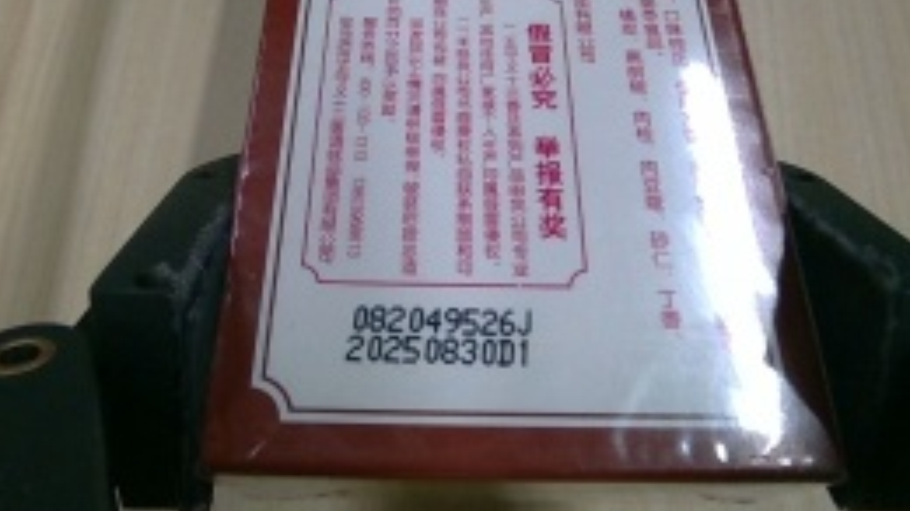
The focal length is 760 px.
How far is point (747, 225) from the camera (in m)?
0.078
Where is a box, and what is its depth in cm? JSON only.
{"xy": [516, 313], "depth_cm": 7.3}
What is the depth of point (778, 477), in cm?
6.7
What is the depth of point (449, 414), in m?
0.068
